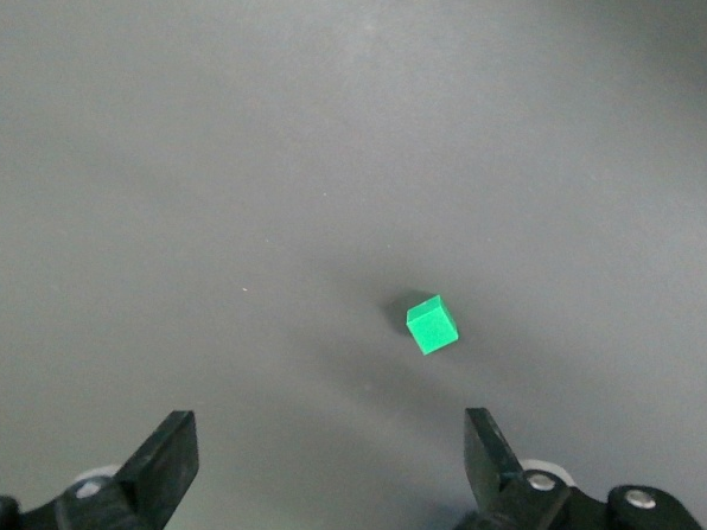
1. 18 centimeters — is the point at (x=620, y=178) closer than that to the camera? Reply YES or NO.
NO
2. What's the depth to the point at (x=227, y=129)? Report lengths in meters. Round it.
Depth: 0.42 meters.
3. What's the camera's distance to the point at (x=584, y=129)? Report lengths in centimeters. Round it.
It's 39 centimeters away.
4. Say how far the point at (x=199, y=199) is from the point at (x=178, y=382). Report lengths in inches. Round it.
Roughly 8 inches in a straight line.
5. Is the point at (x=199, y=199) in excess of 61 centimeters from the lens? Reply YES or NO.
NO
